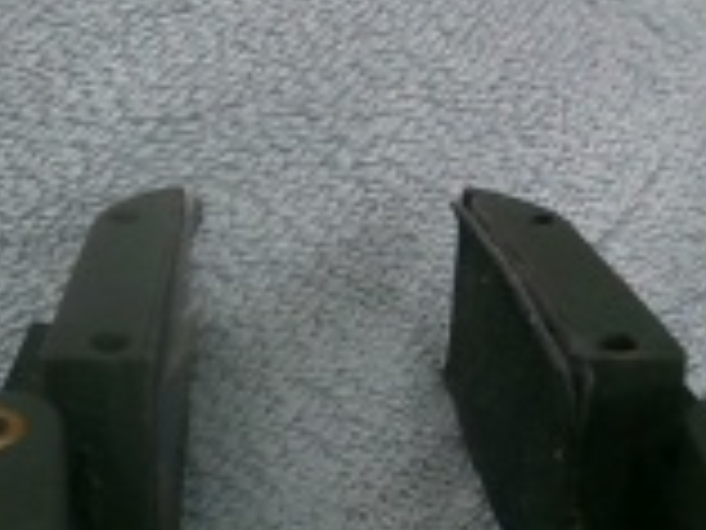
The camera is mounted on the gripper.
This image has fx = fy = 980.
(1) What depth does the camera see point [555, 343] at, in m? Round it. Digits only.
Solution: 0.08
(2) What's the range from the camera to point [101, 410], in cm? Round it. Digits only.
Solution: 7
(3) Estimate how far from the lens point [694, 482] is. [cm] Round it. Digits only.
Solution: 7
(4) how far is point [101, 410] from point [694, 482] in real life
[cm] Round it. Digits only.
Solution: 4
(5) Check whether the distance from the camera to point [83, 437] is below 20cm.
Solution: yes
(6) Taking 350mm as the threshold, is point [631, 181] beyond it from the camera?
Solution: no
